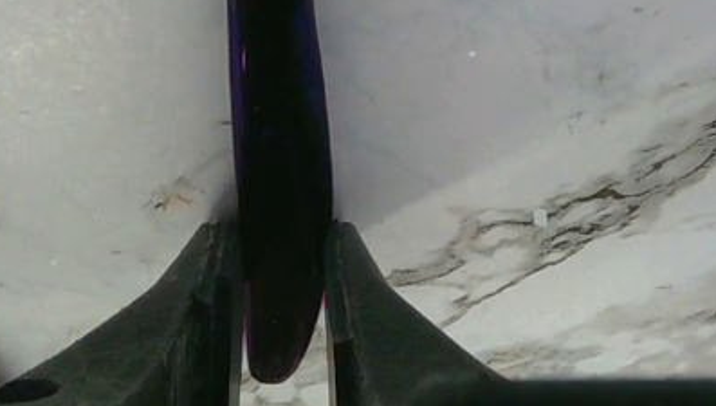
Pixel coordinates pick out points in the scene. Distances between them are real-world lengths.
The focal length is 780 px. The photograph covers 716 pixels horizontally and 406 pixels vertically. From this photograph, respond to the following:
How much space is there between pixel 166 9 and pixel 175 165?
0.03m

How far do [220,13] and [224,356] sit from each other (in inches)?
2.08

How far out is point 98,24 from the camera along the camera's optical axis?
0.12 m

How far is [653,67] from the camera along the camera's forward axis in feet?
0.45

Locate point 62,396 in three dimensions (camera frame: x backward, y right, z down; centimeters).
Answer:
(-6.9, -2.6, 1.7)

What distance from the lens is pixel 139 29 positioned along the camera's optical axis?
12.0 cm

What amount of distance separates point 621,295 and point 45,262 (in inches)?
4.80

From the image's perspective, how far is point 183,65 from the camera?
0.13 metres

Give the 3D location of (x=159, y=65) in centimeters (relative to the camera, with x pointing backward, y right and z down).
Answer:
(-12.5, -3.3, -2.2)

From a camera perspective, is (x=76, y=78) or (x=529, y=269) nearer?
(x=76, y=78)

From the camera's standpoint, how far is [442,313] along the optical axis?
17.4 centimetres

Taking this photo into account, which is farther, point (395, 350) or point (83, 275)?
point (83, 275)

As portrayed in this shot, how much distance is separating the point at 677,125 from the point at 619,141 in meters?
0.01

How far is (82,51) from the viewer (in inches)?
4.80

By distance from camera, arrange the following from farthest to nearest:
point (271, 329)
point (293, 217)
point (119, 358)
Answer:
point (271, 329), point (293, 217), point (119, 358)

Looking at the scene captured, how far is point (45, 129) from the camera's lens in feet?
0.43

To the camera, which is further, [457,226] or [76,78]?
[457,226]

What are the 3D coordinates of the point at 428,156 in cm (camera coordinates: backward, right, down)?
(-14.4, 1.3, -0.9)

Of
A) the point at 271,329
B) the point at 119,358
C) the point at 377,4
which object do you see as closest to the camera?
the point at 119,358

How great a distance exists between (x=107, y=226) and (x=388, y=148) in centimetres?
5.5

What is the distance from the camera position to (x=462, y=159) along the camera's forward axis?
0.15 meters

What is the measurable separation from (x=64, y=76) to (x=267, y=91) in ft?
0.11

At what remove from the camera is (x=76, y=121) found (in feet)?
0.43
